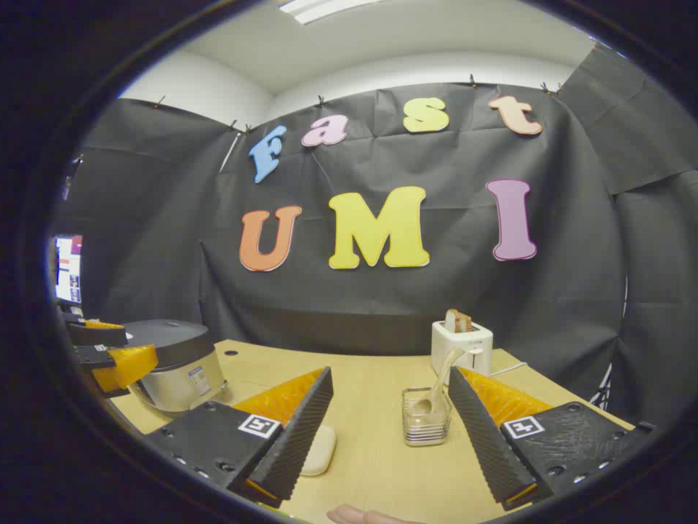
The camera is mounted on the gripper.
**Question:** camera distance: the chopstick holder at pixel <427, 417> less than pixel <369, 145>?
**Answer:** yes

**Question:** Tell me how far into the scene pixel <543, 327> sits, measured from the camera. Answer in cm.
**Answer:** about 54.3 centimetres

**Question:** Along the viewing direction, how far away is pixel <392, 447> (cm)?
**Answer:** about 25.8 centimetres

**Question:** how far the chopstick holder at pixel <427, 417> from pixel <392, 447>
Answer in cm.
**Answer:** about 8.8 centimetres

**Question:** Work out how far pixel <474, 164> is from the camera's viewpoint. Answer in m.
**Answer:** about 0.688 metres

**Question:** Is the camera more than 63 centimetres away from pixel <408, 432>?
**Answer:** no

